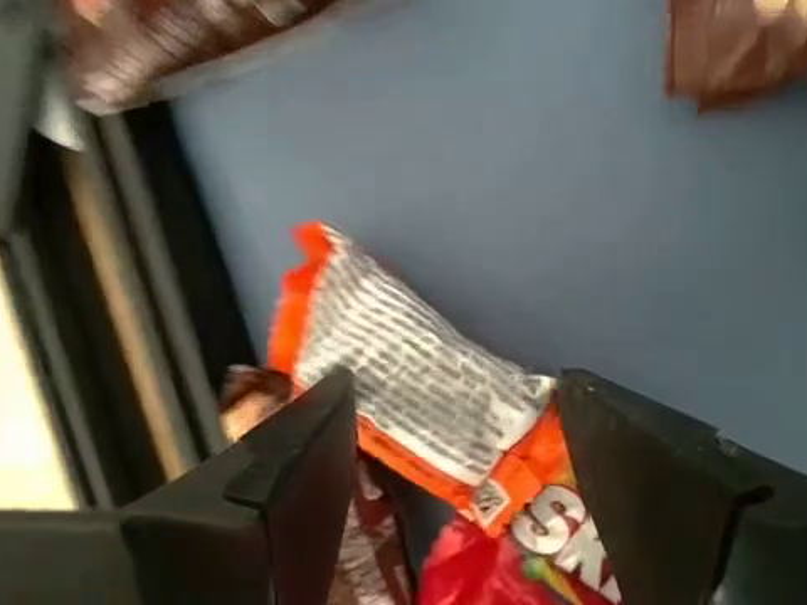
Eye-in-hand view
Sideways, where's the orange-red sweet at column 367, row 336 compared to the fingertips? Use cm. Left: 1.8 cm
